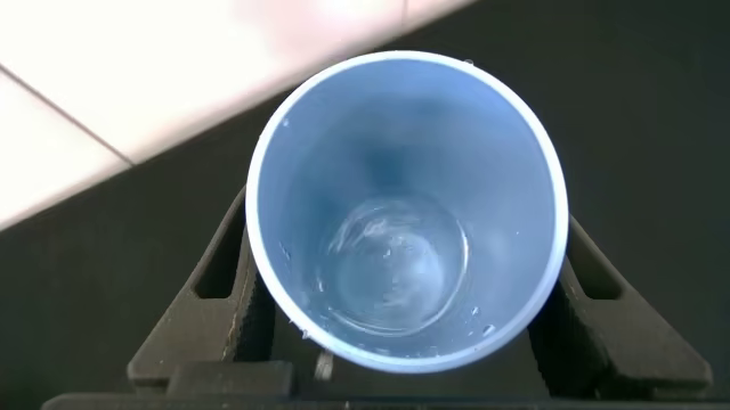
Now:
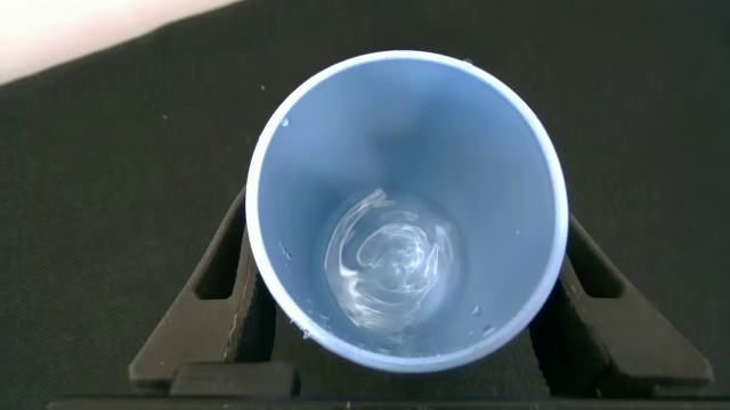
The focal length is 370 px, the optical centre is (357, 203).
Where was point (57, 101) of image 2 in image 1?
[230, 149]
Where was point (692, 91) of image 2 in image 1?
[587, 117]
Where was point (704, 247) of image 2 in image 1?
[594, 200]
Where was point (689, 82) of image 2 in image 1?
[585, 112]
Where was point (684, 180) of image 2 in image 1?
[584, 166]
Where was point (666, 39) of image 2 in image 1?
[572, 88]
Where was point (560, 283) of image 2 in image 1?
on the gripper
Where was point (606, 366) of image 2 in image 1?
on the gripper
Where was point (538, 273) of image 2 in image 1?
on the gripper
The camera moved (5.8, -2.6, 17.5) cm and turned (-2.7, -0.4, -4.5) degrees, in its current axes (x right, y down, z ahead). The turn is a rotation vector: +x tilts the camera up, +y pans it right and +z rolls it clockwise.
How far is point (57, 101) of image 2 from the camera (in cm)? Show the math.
Match in image 1: (230, 149)
Lens distortion: small
With the camera's turn undone = (230, 149) rotated by (2.7, 0.4, 4.5) degrees = (237, 121)
Shift in x = 237 - 57 = 180 px
Pixels from centre = 237 - 357 = -120 px
Depth = (focal length × move right - pixels from centre × move ahead) / shift = (370 × 5.8 - (-120) × 17.5) / 180 = (2146 - (-2100)) / 180 = 4246 / 180 = 23.6 cm
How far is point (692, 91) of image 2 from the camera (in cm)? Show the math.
Match in image 1: (587, 117)
Lens distortion: small
With the camera's turn undone = (587, 117) rotated by (2.7, 0.4, 4.5) degrees = (600, 117)
Shift in x = 600 - 692 = -92 px
Pixels from centre = 600 - 357 = 243 px
Depth = (focal length × move right - pixels from centre × move ahead) / shift = (370 × 5.8 - 243 × 17.5) / (-92) = (2146 - 4252.5) / (-92) = -2106.5 / (-92) = 22.9 cm
